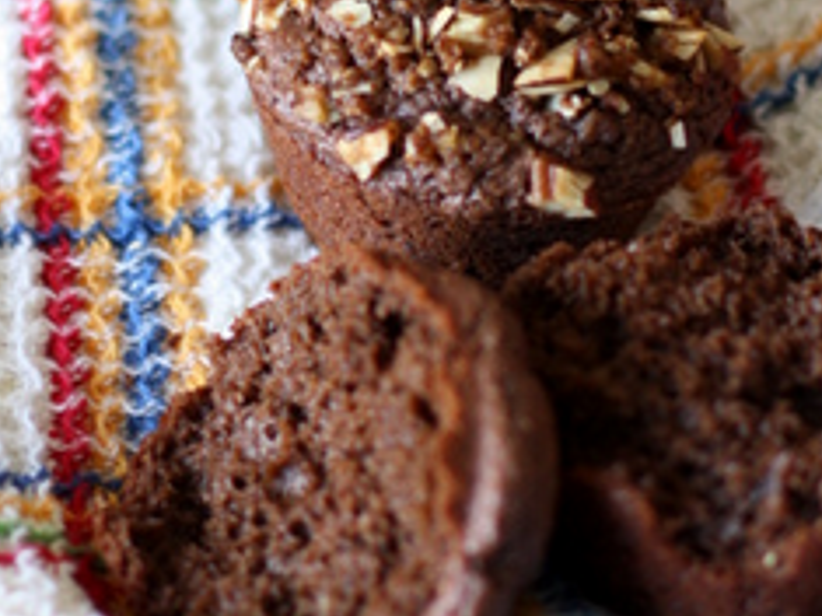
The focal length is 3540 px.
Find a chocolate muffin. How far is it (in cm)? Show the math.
Location: (480, 61)
Opposite edges: (236, 50), (732, 64)
Size in pixels = sqrt((732 - 236)^2 + (64 - 50)^2) = 496 px
True size ≈ 7.0 cm
Depth = focal length * true size / size in pixels = 3540 * 7.0 / 496 = 50.0 cm
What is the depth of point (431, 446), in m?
0.446
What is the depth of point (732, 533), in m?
0.453
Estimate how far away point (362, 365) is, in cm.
46.0
